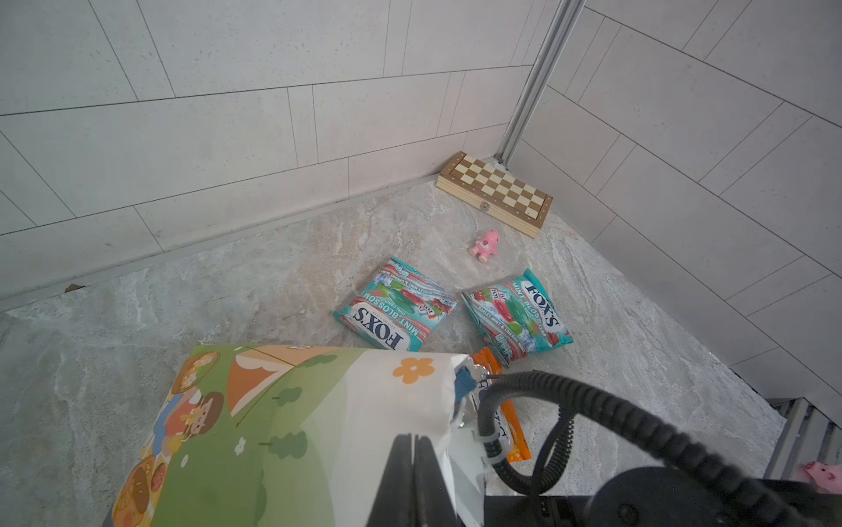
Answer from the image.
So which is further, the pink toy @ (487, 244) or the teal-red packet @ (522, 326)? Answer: the pink toy
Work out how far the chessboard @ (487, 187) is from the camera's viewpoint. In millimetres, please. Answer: about 649 millimetres
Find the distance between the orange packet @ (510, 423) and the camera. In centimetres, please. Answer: about 40.1 centimetres
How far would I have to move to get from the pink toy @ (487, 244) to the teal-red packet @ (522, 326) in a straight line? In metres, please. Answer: about 0.171 metres
